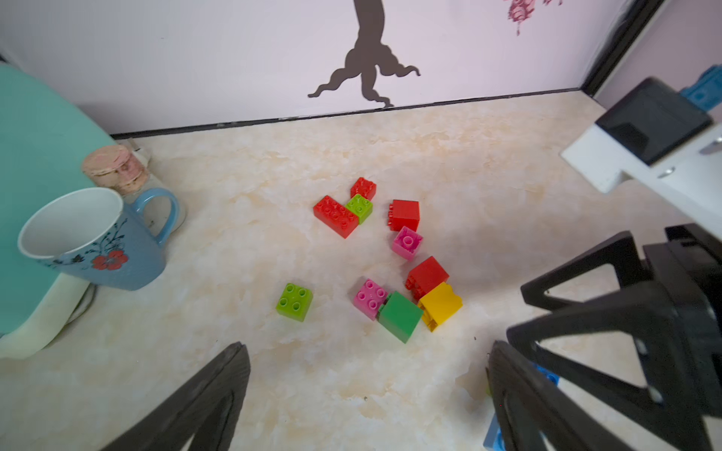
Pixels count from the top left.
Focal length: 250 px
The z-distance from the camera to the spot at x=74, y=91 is forty-four centimetres.
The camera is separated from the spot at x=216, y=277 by thirty-three centimetres.
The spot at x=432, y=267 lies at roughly thirty-one centimetres from the camera.
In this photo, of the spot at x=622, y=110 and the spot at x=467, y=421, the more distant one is the spot at x=467, y=421.
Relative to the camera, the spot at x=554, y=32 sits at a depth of fifty-eight centimetres.
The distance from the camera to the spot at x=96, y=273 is twenty-six centimetres.
